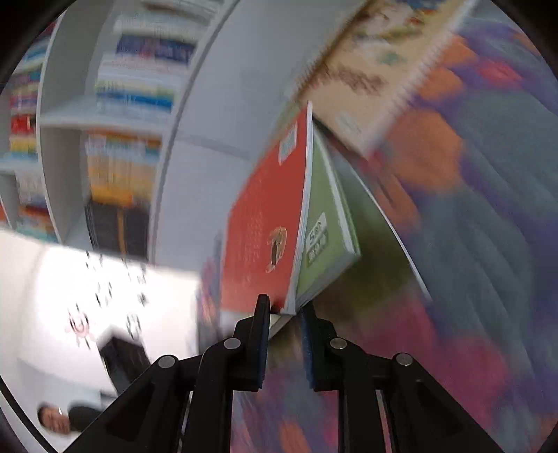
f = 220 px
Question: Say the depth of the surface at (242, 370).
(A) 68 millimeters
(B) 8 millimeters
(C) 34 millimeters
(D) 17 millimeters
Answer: A

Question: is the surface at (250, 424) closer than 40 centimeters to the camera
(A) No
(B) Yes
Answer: B

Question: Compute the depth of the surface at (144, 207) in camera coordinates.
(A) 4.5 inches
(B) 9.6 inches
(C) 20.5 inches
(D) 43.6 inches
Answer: C

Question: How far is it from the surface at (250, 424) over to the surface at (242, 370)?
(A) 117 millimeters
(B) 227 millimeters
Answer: B

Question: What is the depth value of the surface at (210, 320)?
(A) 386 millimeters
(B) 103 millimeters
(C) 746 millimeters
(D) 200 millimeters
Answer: A

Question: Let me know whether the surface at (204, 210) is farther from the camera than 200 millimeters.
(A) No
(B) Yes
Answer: B

